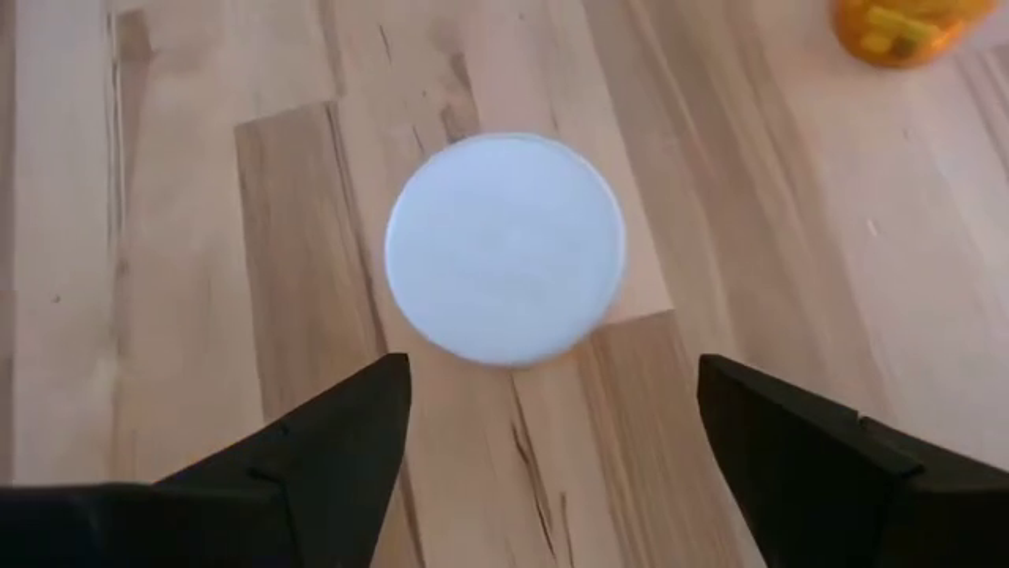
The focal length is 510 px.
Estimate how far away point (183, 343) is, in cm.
16.7
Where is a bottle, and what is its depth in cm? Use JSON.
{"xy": [894, 32], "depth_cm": 15.1}
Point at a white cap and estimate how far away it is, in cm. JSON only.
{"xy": [506, 242], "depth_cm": 9.2}
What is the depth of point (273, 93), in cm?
18.4
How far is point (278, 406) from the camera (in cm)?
15.9
